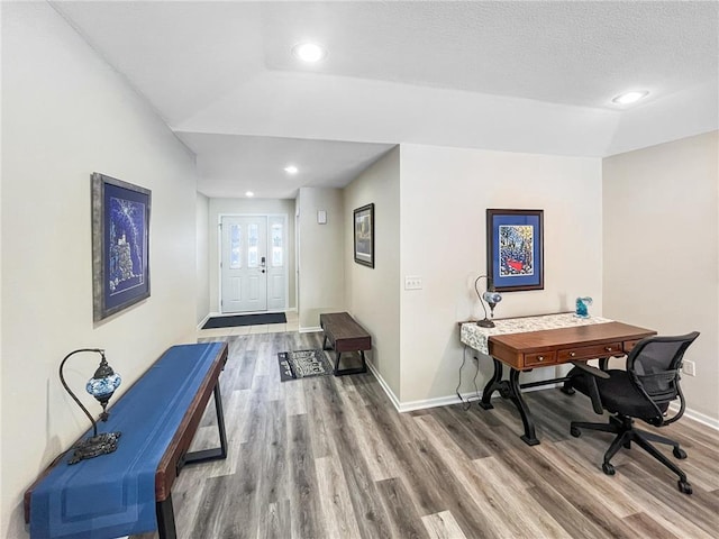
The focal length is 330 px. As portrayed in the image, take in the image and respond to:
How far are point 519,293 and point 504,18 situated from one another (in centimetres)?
237

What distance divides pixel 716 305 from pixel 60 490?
13.4ft

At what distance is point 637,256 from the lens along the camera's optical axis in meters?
3.12

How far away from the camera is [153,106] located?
2.07 metres

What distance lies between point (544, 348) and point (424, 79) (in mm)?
2026

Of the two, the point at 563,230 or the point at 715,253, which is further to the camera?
the point at 563,230

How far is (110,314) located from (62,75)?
3.30ft

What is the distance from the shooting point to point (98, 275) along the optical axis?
4.79 feet

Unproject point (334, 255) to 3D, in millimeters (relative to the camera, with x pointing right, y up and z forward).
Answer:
(-426, 237, 5527)

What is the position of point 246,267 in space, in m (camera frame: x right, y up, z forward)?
(-2.30, 0.03, 6.67)

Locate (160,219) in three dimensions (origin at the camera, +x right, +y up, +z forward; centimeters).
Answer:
(-136, 34, 223)

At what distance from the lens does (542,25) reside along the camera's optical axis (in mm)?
1581

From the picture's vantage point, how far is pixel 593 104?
2.59 metres

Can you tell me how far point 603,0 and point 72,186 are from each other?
2367mm

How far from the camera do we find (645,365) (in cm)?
204

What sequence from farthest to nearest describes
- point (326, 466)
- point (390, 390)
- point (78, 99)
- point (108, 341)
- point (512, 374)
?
point (390, 390)
point (512, 374)
point (326, 466)
point (108, 341)
point (78, 99)

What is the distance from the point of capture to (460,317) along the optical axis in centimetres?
306

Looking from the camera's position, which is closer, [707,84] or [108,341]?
[108,341]

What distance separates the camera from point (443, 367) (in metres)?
3.04

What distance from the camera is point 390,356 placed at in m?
3.20

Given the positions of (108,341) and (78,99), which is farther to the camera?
(108,341)

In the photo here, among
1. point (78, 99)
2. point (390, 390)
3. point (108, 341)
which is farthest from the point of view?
point (390, 390)

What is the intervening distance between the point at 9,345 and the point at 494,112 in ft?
9.80
